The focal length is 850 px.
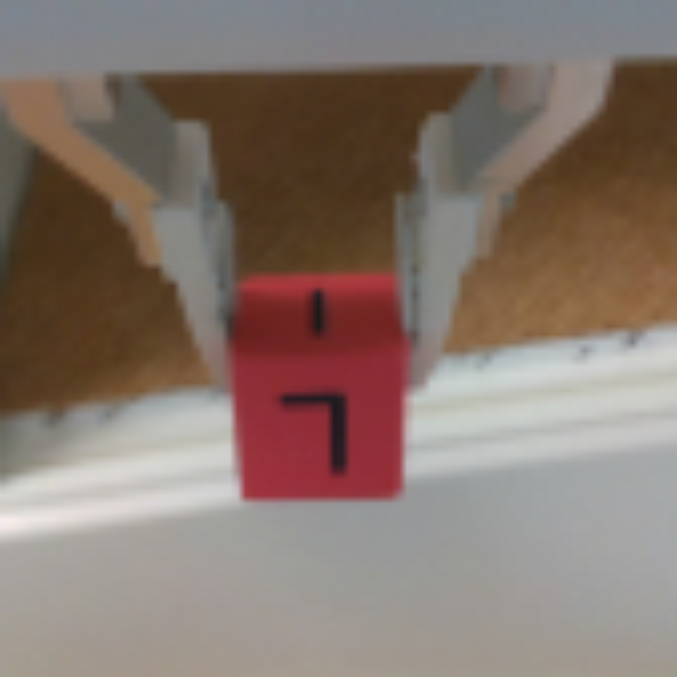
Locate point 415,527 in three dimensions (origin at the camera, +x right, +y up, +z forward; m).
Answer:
(0.021, -0.058, 0.261)

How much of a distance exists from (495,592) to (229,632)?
76 mm

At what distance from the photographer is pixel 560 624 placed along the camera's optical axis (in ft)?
0.765

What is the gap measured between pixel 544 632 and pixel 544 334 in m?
0.116

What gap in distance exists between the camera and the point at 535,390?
12.07 inches

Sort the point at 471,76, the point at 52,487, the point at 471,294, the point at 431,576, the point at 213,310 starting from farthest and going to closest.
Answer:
1. the point at 471,76
2. the point at 471,294
3. the point at 52,487
4. the point at 431,576
5. the point at 213,310

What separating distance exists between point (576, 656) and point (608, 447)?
0.260 feet

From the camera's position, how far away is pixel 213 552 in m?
0.258

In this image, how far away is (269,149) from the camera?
1.430ft

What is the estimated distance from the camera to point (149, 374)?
1.007 feet

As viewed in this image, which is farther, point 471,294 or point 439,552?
point 471,294

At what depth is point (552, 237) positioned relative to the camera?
36.0 centimetres

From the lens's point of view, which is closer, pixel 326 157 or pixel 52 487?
pixel 52 487

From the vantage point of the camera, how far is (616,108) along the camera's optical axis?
44.8 centimetres

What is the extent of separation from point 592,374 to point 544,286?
0.140ft

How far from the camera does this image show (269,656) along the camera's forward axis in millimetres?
231

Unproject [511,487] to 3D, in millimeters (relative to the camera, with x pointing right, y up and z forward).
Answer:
(53, -47, 271)

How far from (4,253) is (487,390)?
0.719 feet

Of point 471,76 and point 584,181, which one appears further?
point 471,76

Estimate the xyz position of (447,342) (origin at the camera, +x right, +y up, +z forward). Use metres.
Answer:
(0.037, -0.001, 0.312)

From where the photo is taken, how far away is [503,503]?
10.47 inches

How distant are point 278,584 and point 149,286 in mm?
151

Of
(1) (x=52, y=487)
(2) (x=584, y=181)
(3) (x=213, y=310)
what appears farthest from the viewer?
(2) (x=584, y=181)
